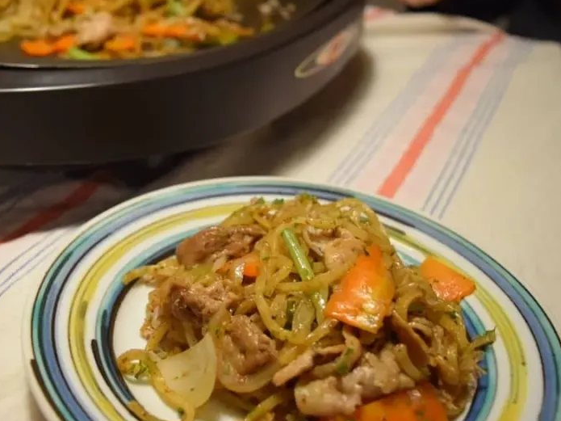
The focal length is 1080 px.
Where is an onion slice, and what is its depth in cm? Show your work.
Location: (192, 372)
Endpoints: (182, 396), (208, 333)
Span in the image = √((208 − 182)² + (396 − 333)²) = 68 px
Real span ≈ 2.8 cm
Distance = focal length × real span / span in the image = 1080 × 2.8 / 68 = 44.5 cm
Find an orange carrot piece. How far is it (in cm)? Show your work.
Location: (363, 293)
Endpoints: (350, 325), (381, 250)
Span in the image = √((381 − 350)² + (325 − 250)²) = 81 px
Real span ≈ 3.3 cm
Distance = focal length × real span / span in the image = 1080 × 3.3 / 81 = 44.0 cm
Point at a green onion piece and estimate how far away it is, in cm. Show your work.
Location: (303, 268)
Endpoints: (286, 229), (323, 317)
Span in the image = √((323 − 286)² + (317 − 229)²) = 95 px
Real span ≈ 4.1 cm
Distance = focal length × real span / span in the image = 1080 × 4.1 / 95 = 46.6 cm
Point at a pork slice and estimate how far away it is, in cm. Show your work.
Location: (353, 386)
Endpoints: (298, 406), (400, 370)
Span in the image = √((400 − 298)² + (406 − 370)²) = 108 px
Real span ≈ 4.3 cm
Distance = focal length × real span / span in the image = 1080 × 4.3 / 108 = 43.0 cm
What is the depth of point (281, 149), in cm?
68.0
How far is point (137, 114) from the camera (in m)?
0.541
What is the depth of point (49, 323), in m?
0.444
